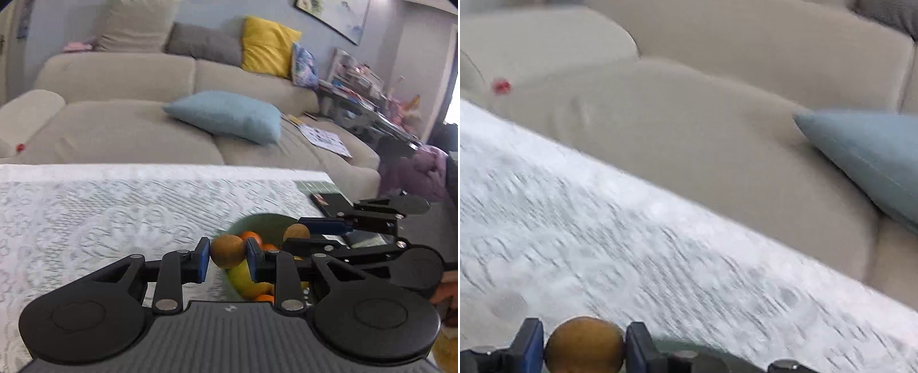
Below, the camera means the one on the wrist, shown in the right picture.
**Guess how far pixel (772, 286) is from the lens.**
roughly 47.8 cm

**How far away from the viewer does pixel (881, 104) sit?**
roughly 111.2 cm

**what is distance of pixel (562, 265) to the camera**
roughly 42.7 cm

